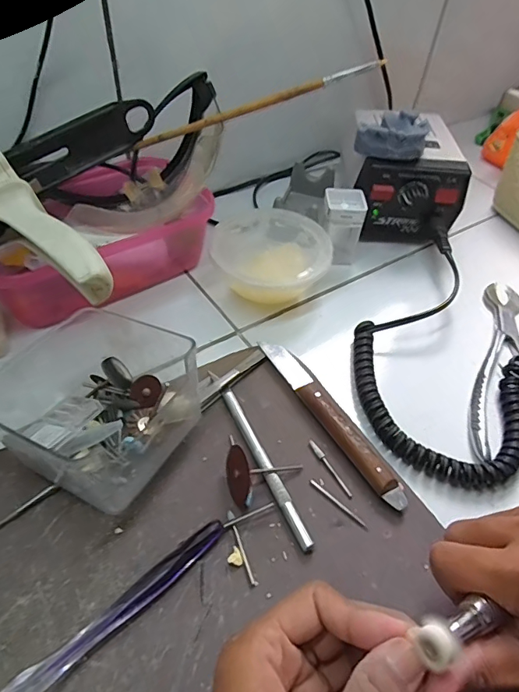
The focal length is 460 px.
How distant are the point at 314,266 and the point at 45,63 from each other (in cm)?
25.1

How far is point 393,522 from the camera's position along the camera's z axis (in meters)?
0.28

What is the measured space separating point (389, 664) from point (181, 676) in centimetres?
10.4

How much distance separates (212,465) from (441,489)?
149mm

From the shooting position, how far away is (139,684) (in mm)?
218

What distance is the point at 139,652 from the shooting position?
0.23 meters

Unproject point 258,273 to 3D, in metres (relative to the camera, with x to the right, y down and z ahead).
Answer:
(-0.001, -0.061, 0.388)

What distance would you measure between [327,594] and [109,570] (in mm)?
122

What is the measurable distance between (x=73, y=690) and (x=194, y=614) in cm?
6.2

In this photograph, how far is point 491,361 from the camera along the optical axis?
1.173 feet

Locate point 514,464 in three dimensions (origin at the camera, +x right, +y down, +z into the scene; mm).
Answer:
(164, 76, 295)

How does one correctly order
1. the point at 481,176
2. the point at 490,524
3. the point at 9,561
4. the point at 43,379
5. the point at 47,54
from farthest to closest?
1. the point at 481,176
2. the point at 47,54
3. the point at 43,379
4. the point at 9,561
5. the point at 490,524

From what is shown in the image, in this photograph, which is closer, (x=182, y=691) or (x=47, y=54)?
(x=182, y=691)

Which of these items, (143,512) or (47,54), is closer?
(143,512)

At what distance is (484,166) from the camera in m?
0.60

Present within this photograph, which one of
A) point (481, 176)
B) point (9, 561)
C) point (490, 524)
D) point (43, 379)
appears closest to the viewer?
point (490, 524)

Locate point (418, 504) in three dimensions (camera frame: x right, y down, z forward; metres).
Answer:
(0.099, 0.099, 0.285)

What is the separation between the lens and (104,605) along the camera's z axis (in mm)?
239

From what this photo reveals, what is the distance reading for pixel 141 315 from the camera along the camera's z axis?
39.2 centimetres

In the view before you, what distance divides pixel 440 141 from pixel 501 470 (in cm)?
31.8

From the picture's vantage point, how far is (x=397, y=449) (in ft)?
1.00

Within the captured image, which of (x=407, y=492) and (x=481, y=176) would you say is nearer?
(x=407, y=492)

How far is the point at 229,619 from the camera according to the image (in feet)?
0.78
